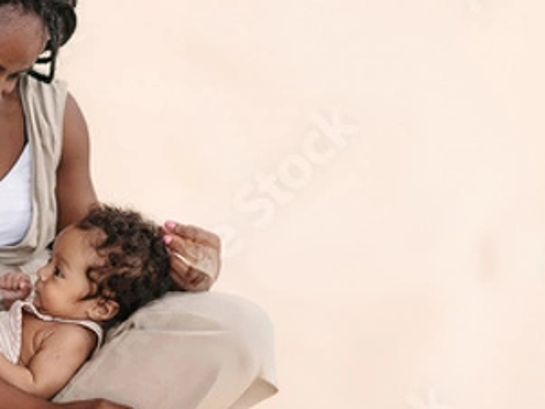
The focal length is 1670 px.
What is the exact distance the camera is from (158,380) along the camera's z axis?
109 inches

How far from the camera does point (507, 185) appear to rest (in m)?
4.28

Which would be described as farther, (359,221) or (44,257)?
(359,221)

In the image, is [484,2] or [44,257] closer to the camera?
[44,257]

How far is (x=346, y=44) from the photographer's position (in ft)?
14.7

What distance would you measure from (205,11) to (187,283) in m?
1.67

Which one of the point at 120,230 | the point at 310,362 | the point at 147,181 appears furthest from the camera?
the point at 147,181

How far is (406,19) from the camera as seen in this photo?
14.7ft

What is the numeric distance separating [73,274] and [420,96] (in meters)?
1.79

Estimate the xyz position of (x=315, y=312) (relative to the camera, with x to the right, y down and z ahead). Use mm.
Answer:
(100, 248, 3839)

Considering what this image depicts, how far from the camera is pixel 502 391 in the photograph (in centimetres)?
345

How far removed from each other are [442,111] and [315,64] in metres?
0.36

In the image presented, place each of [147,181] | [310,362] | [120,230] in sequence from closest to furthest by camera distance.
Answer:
[120,230]
[310,362]
[147,181]

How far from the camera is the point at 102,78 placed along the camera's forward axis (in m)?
4.33

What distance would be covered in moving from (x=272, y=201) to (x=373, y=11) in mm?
655

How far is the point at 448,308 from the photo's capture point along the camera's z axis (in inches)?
152

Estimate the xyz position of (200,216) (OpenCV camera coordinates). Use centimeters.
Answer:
(-18, 3, 416)

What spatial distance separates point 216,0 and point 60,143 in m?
1.51

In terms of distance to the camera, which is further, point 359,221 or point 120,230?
point 359,221

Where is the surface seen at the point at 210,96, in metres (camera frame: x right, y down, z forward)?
(-0.16, -0.28, 4.38)

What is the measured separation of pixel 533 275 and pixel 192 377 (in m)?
1.46

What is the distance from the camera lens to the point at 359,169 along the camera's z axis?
14.2ft

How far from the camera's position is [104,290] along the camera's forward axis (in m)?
2.83
